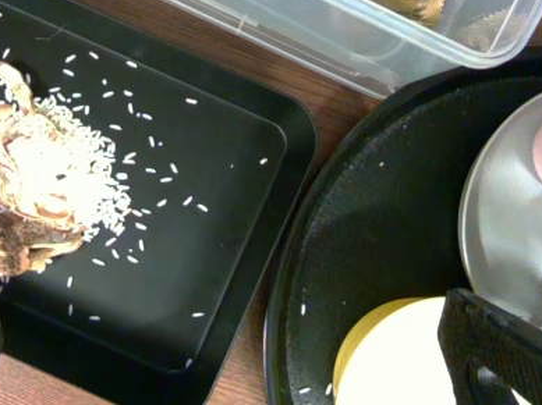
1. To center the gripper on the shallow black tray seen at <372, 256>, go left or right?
right
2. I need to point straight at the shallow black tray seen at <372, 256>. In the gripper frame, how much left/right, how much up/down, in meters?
right: 0.094; down: 0.110
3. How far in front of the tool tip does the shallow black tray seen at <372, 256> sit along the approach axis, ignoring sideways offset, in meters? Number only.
0.157
